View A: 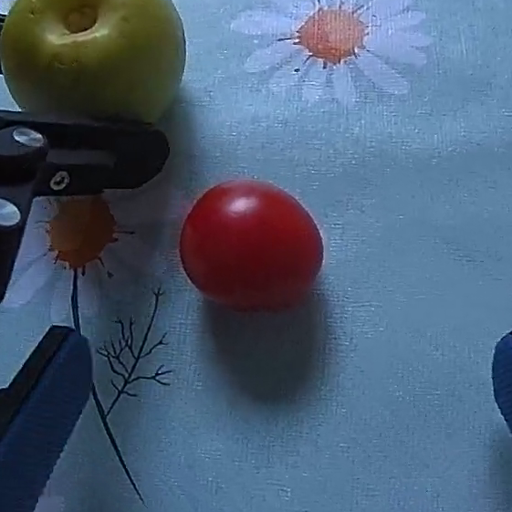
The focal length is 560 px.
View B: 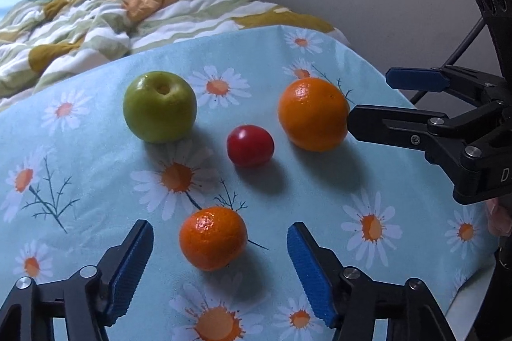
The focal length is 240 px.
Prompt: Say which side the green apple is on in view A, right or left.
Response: left

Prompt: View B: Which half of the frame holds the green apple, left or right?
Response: left

